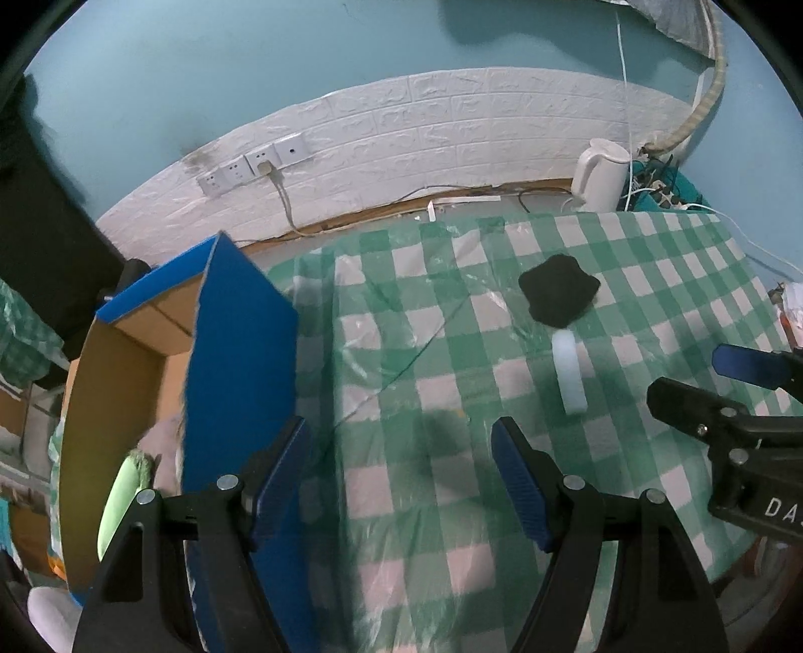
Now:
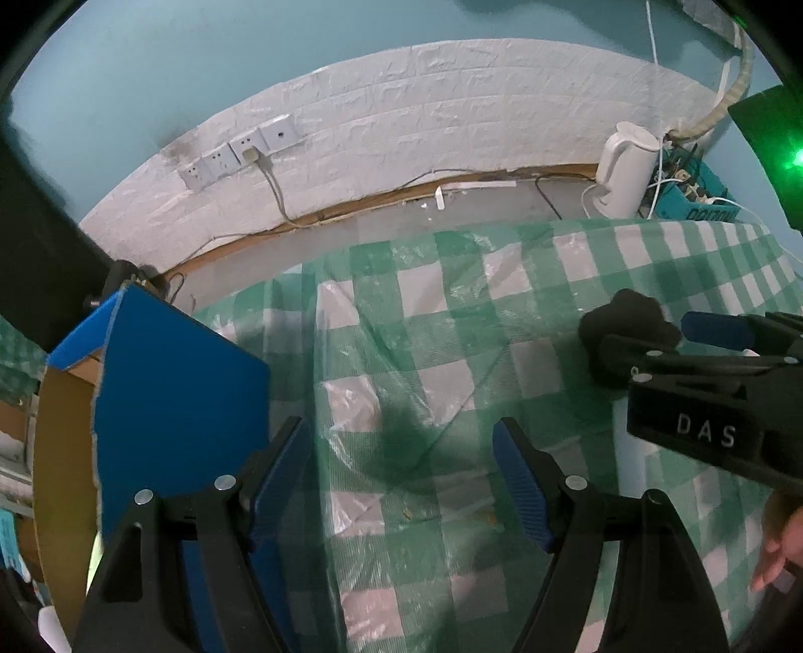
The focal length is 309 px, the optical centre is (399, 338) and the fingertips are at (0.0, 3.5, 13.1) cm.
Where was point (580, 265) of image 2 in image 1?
[525, 244]
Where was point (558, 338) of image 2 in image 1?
[507, 292]
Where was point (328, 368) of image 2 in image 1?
[343, 310]
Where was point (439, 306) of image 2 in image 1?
[421, 271]
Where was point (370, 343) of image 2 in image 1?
[372, 293]
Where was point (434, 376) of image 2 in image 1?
[417, 315]
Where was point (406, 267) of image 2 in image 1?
[398, 246]
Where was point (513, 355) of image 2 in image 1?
[473, 303]
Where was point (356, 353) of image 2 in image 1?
[363, 300]
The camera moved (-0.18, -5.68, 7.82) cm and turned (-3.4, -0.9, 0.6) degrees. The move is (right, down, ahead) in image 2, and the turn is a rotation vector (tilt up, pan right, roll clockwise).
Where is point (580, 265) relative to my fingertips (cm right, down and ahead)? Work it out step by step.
Match in image 1: (525, 244)
Lens distortion: too large to triangulate
Estimated depth ≈ 18.8 cm
Right of the camera ≈ 12.9 cm
Down from the camera ≈ -5.2 cm
Offset = (right, down, depth) - fingertips = (12.9, -5.2, 18.8) - (0.0, 3.5, 13.1) = (12.9, -8.7, 5.7) cm
Between the fingers? no
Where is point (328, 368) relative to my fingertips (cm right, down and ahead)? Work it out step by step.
Match in image 1: (343, 310)
Lens distortion: small
With the camera's turn undone = (343, 310) rotated by (3.4, 0.9, -0.6) degrees = (347, 292)
Shift in y = 292 - 368 = -76 px
Pixels from centre = 292 - 338 = -46 px
Depth = (focal length × move down - pixels from centre × move ahead) / shift = (309 × (-5.68) - (-46) × 7.82) / (-76) = (-1755.12 - (-359.72)) / (-76) = -1395.4 / (-76) = 18.4 cm
Right of the camera = (x - centre x) × depth / focal length = (328 - 399) × 18.4 / 309 = -4.2 cm
Down from the camera = (y - centre y) × depth / focal length = (368 - 338) × 18.4 / 309 = 1.8 cm
Offset = (right, down, depth) - fingertips = (-4.2, 1.8, 18.4) - (0.0, 3.5, 13.1) = (-4.2, -1.7, 5.3) cm
Between the fingers? no
